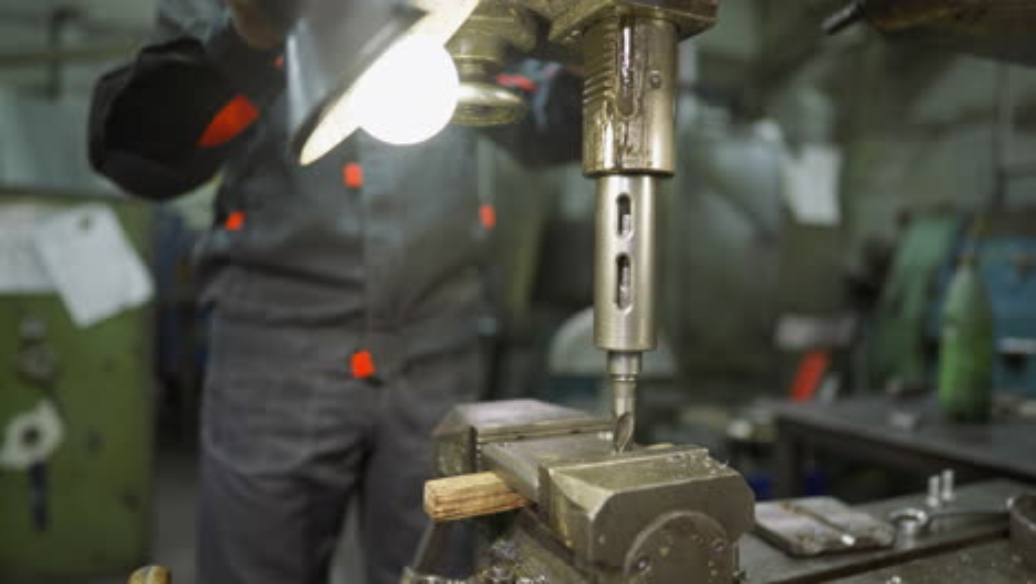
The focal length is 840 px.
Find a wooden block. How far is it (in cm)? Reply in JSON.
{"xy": [470, 496], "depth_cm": 71.4}
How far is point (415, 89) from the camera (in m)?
0.68
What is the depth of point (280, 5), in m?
0.61
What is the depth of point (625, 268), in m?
0.70
